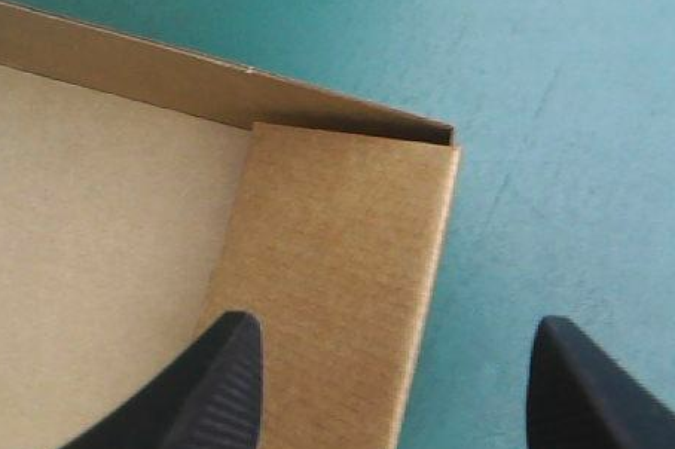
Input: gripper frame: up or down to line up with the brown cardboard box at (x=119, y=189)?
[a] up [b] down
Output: b
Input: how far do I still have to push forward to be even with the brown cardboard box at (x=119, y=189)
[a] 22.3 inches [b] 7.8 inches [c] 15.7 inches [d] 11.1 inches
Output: b
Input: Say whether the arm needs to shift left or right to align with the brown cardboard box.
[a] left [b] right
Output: a
